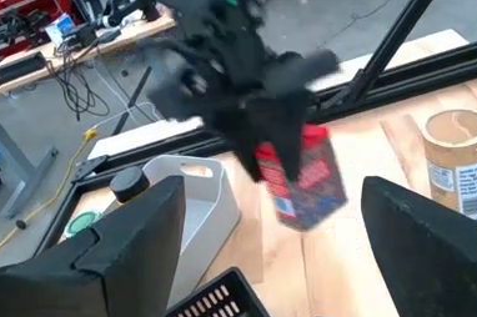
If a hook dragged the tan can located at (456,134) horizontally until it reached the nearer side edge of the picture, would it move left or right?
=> right
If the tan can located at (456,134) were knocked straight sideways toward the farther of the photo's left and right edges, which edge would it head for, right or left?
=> left
